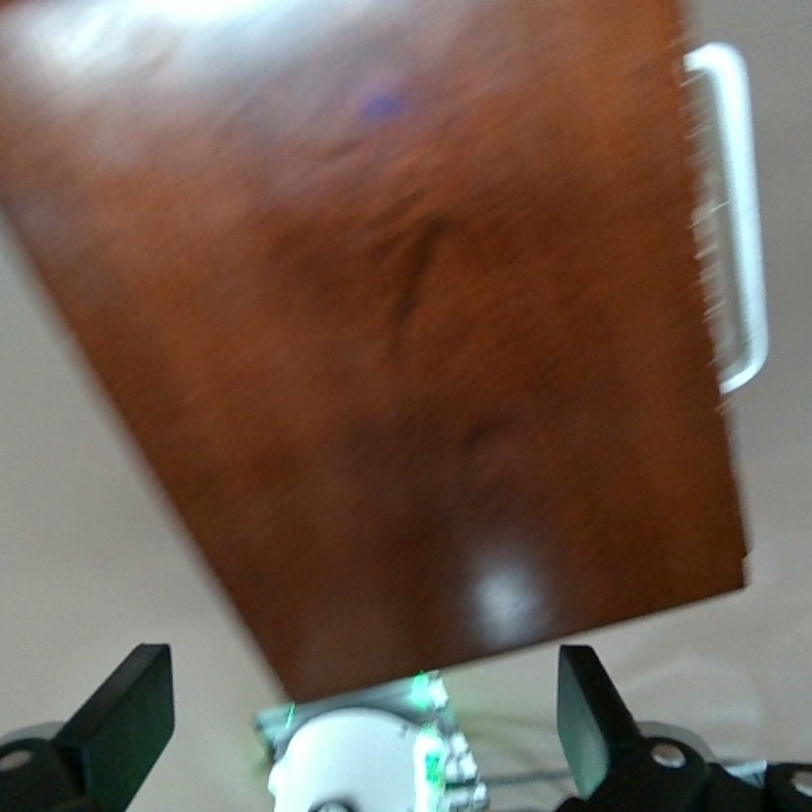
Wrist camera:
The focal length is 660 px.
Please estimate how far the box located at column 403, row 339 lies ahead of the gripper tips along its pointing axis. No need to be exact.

Around 11 cm forward.

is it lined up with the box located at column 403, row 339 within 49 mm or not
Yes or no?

No

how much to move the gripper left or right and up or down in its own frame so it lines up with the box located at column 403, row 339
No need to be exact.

It's 1 cm right and 8 cm up.

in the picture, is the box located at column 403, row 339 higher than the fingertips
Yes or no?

Yes.

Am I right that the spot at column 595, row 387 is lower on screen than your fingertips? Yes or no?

No.

